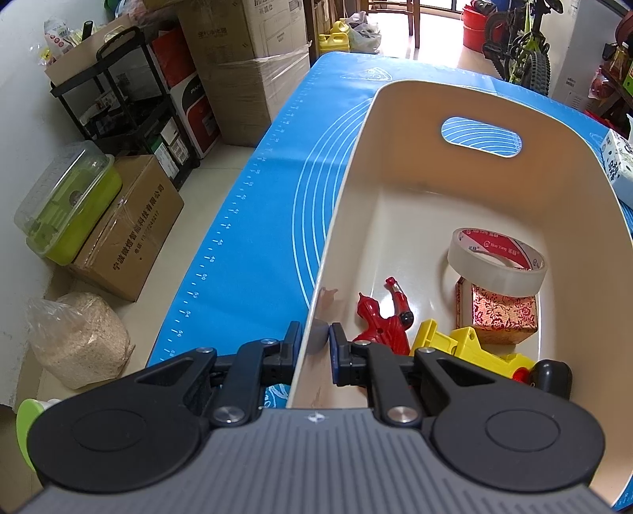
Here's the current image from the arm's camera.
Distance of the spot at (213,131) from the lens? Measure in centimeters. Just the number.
102.9
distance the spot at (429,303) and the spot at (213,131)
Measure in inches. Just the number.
42.7
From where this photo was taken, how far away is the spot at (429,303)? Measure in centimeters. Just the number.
23.0
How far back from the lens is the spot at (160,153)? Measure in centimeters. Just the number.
83.6
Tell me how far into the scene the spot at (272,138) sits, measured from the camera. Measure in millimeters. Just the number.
357
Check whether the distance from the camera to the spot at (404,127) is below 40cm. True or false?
True.
